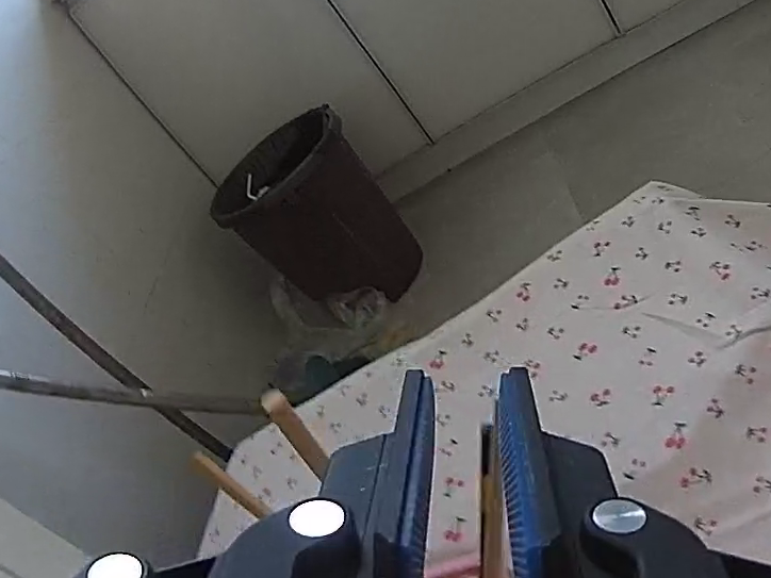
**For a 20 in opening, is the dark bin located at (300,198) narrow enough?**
Yes.

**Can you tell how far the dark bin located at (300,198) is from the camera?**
36.9 in.

